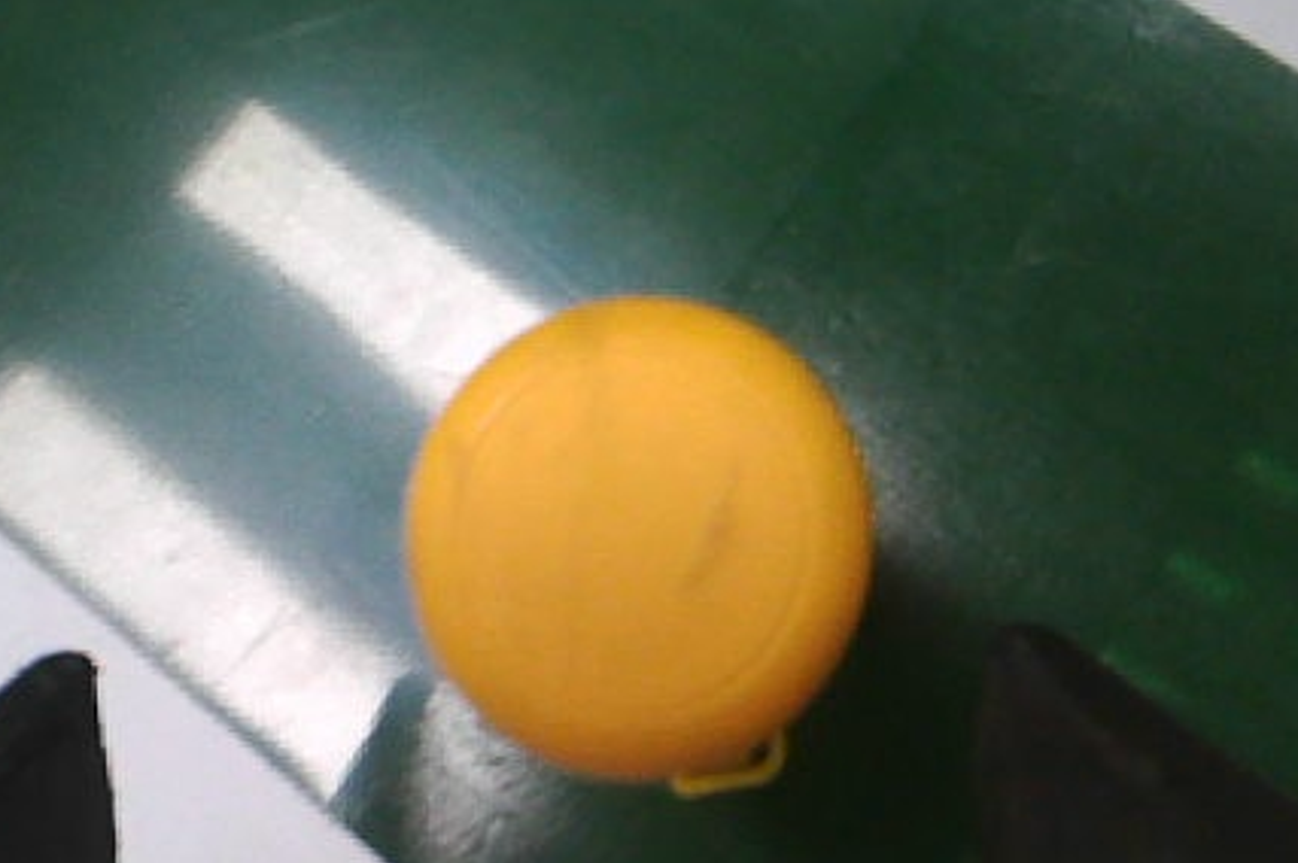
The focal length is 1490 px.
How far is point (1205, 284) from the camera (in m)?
0.187
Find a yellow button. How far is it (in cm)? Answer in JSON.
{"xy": [642, 512], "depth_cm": 12.0}
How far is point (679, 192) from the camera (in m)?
0.200
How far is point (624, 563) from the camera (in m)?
0.119
